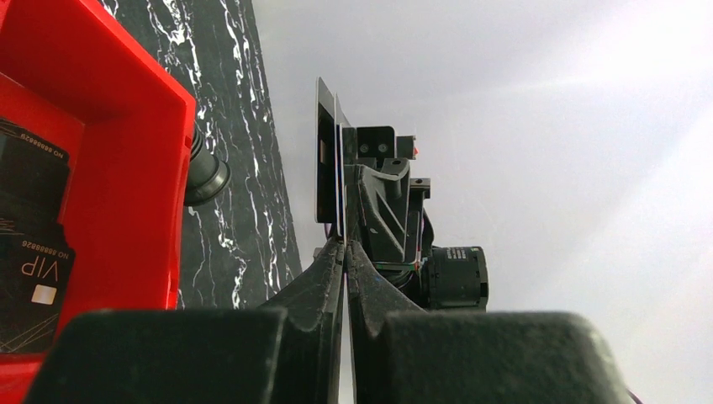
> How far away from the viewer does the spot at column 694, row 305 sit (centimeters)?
59.0 cm.
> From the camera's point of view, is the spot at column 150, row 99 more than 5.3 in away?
Yes.
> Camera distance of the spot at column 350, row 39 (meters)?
0.597 m.
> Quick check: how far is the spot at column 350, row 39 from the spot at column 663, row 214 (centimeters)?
57.1 cm.
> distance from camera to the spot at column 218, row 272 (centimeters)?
38.9 cm.
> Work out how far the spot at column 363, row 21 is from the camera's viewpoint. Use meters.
0.587 m.
